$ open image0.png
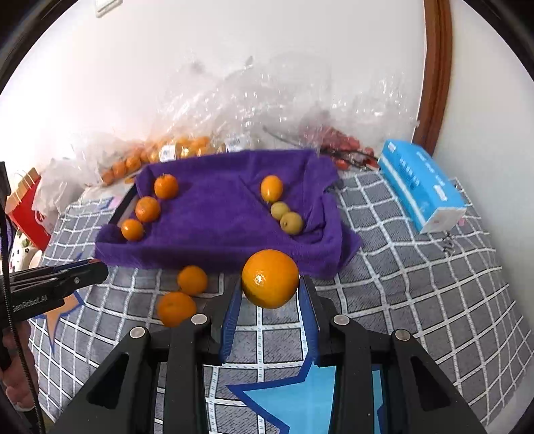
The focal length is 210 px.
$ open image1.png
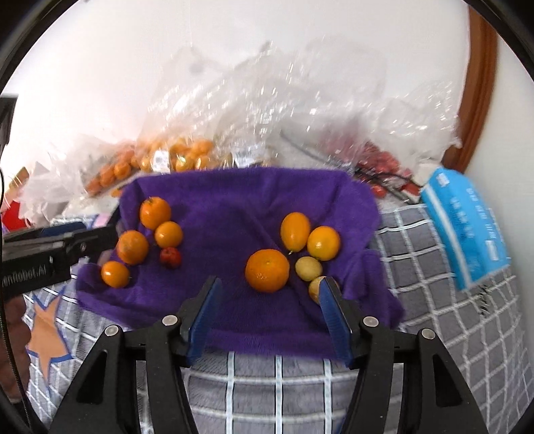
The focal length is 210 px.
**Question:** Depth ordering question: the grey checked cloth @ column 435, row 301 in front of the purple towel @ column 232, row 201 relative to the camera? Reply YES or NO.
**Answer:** YES

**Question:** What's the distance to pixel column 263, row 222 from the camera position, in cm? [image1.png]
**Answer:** 24.2

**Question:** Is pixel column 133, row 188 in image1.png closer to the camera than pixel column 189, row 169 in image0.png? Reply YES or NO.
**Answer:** YES

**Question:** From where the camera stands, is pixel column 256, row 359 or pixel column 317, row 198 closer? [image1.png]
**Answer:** pixel column 256, row 359

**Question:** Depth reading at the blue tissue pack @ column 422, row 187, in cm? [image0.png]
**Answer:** 21.7

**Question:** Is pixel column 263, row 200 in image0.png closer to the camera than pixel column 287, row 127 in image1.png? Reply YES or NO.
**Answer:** NO

